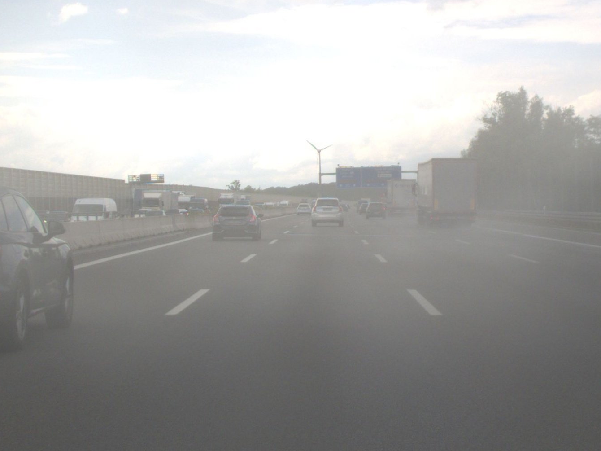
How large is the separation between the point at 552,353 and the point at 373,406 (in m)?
4.26

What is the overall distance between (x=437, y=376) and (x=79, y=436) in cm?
415

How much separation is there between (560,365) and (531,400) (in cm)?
235

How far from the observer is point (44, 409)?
11204mm

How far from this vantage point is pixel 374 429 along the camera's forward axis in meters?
10.2

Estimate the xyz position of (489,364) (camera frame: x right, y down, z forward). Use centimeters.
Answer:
(174, 128, 1415)

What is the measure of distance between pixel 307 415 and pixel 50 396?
2.30m

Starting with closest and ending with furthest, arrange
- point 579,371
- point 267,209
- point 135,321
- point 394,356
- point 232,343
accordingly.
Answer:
point 579,371 → point 394,356 → point 232,343 → point 135,321 → point 267,209

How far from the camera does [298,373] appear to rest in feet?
44.0

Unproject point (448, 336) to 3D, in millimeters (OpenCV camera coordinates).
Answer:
(1643, 1225, 17005)

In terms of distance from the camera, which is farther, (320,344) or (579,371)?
(320,344)

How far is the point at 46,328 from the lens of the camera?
53.4 feet

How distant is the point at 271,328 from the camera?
59.0 ft

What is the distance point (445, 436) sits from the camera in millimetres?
10063

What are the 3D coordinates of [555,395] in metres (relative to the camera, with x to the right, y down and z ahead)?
(1.98, 1.31, 11.92)

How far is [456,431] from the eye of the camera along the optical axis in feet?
33.2

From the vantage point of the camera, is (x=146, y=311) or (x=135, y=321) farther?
(x=146, y=311)

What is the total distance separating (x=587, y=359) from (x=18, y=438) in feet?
21.5

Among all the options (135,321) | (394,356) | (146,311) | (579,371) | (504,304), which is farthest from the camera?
(504,304)

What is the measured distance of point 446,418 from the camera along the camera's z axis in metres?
10.7

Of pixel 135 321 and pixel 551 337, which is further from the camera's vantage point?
pixel 135 321

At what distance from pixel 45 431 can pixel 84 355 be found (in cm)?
480

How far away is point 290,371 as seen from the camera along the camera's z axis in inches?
534
